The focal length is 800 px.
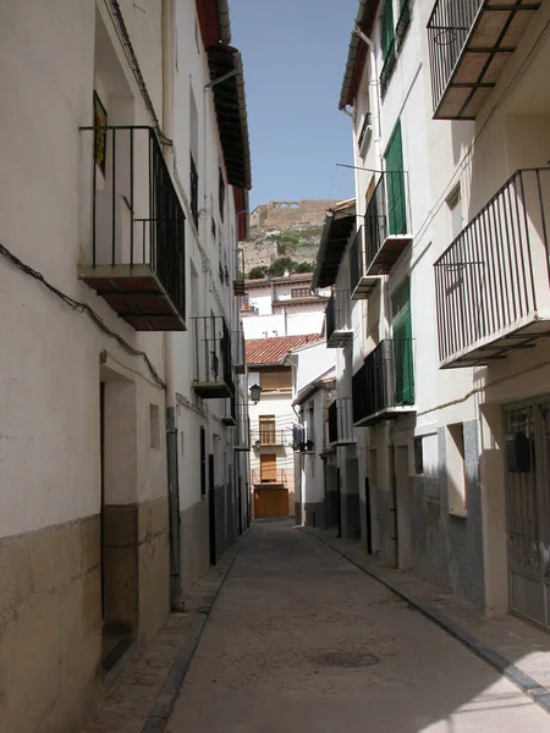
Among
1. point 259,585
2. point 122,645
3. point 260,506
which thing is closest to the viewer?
point 122,645

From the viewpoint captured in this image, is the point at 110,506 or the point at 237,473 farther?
the point at 237,473

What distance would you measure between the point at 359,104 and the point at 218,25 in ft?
13.6

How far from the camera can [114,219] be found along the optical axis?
6.37 m

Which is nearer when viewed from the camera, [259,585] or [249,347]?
[259,585]

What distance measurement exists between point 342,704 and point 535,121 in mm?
5942

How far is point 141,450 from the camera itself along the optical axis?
824 cm

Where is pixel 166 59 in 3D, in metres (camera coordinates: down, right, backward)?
(-4.06, -1.43, -10.58)

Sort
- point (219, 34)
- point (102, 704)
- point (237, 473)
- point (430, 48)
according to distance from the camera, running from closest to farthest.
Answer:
point (102, 704)
point (430, 48)
point (219, 34)
point (237, 473)

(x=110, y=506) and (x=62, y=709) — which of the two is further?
(x=110, y=506)

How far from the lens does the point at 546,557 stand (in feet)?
26.5

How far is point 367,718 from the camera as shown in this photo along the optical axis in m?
5.96

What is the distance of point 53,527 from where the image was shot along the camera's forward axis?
4.98 meters

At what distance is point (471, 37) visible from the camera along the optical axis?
7344 mm

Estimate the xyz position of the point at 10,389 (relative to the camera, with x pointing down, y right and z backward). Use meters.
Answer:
(0.12, -1.41, -4.27)

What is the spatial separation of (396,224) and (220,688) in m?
9.16

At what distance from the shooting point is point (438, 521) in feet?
39.2

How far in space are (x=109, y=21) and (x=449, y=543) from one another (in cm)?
791

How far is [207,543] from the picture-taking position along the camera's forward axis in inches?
623

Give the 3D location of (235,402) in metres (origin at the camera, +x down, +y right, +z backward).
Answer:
(1.17, -1.29, -26.08)

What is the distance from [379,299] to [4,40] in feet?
42.2

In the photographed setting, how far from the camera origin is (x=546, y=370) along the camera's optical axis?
7441 mm

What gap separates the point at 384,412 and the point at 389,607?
3934 millimetres
